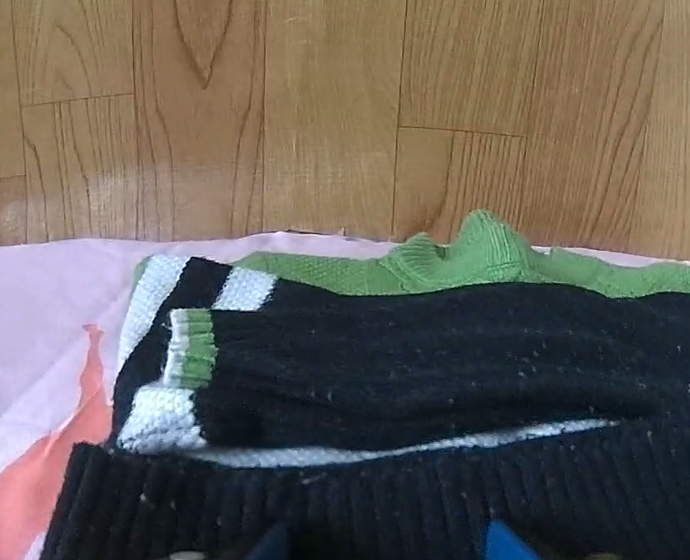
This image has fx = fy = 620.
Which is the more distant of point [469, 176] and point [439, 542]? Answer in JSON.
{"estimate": "point [469, 176]"}
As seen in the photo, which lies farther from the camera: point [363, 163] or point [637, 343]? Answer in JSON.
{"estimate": "point [363, 163]"}
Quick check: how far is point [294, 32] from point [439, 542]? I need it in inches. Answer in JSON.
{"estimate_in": 13}
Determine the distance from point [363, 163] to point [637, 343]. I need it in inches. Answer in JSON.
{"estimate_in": 9}
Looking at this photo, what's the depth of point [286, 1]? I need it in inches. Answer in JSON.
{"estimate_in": 14}
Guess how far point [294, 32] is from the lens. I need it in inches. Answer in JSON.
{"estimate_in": 14}
